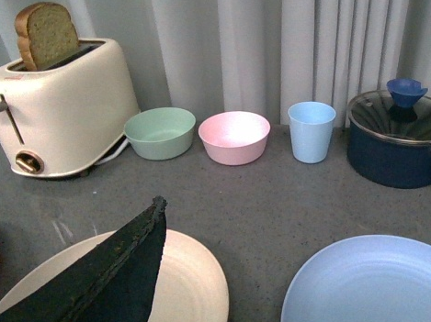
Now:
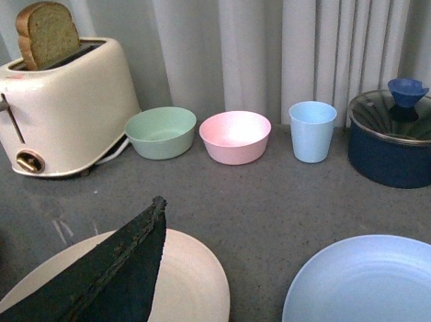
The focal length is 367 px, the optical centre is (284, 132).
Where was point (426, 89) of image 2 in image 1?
[425, 89]
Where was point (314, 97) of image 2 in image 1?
[313, 98]
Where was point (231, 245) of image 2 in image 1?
[230, 245]
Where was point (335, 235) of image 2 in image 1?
[334, 235]
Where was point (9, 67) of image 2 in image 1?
[8, 68]
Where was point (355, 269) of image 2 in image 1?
[354, 269]
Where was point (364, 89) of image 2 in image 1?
[363, 89]
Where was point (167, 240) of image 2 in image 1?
[167, 241]
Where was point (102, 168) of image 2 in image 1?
[101, 168]
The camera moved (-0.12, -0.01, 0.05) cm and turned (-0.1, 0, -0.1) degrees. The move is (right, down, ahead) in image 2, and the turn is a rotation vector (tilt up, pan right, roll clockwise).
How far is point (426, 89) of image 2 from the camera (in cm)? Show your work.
Match in image 1: (425, 89)
Lens distortion: small
Corrected for the turn = (425, 89) rotated by (0.1, 0, 0.1) degrees = (425, 89)
Shift in x = 425 - 426 = -1 px, too small to triangulate
Depth by eye ≈ 54.4 cm
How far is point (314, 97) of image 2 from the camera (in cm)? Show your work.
Match in image 1: (313, 98)
Lens distortion: small
Corrected for the turn = (313, 98) rotated by (0.1, 0, 0.1) degrees = (313, 97)
Shift in x = 313 - 314 = -1 px, too small to triangulate
Depth by eye ≈ 68.5 cm
